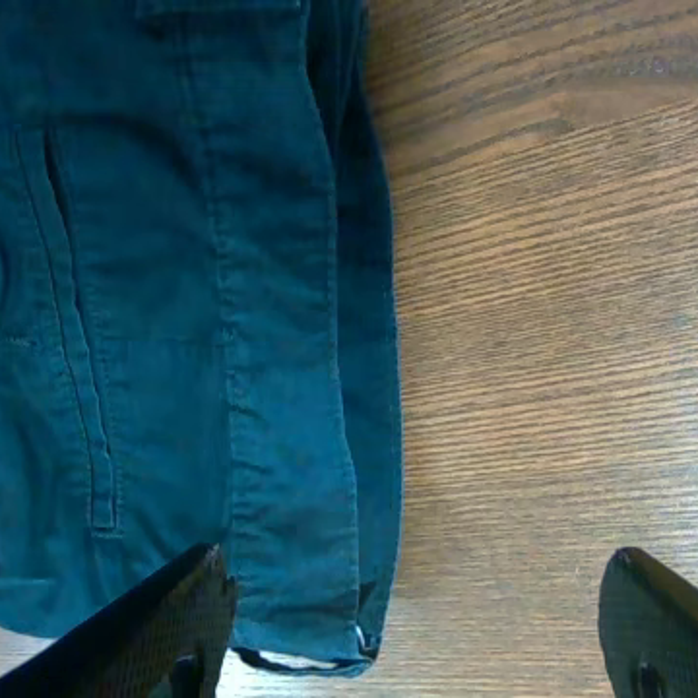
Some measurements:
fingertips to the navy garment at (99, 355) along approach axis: 12.2 centimetres
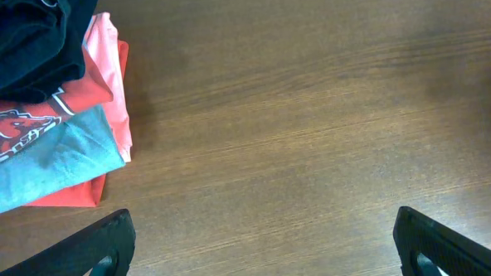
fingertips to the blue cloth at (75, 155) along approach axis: 16.1 centimetres
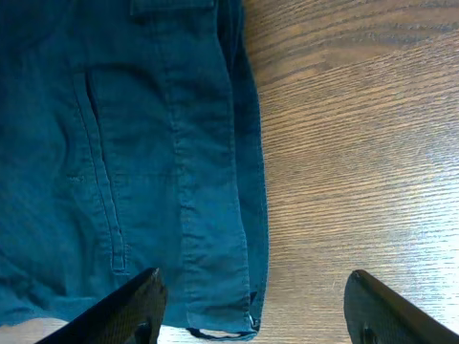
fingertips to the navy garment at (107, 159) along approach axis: 13.0 centimetres
